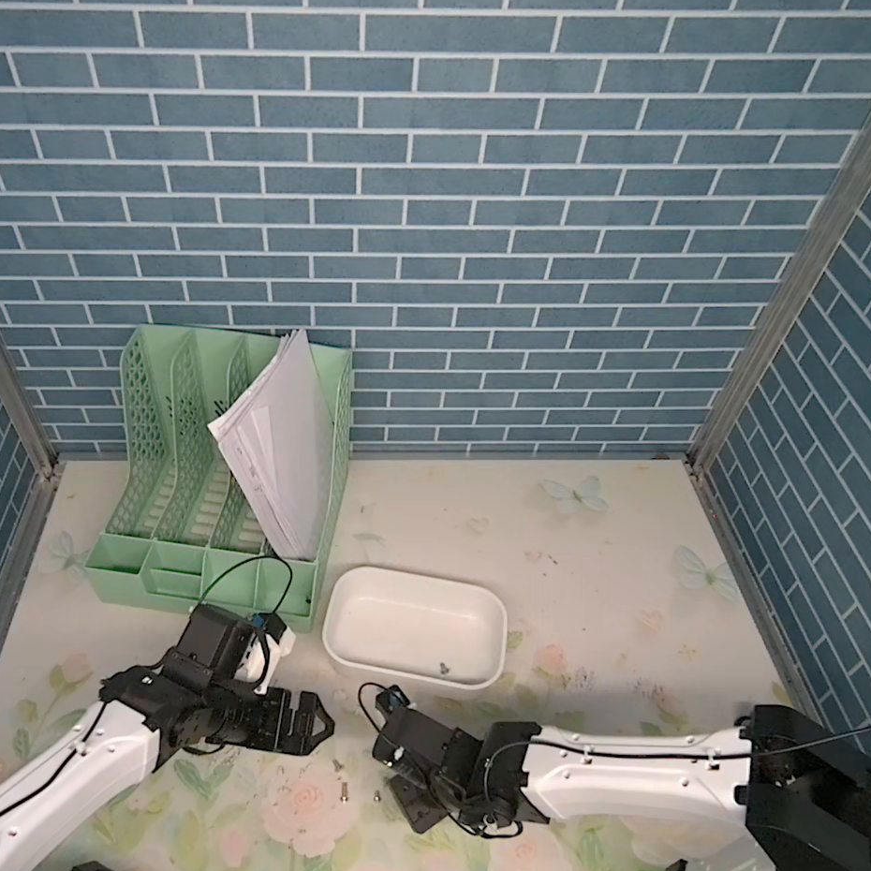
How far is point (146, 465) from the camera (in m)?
1.124
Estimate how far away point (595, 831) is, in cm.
83.5
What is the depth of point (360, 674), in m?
0.913
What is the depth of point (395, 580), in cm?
99.9
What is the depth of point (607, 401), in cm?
118.4
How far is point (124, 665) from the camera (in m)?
0.971
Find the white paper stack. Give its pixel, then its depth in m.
(276, 439), 0.927 m
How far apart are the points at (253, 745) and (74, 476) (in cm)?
68.9
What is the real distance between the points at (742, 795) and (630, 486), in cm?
82.5
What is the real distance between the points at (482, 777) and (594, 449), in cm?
84.8
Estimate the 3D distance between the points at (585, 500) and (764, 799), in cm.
77.7
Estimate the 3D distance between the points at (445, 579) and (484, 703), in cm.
18.2
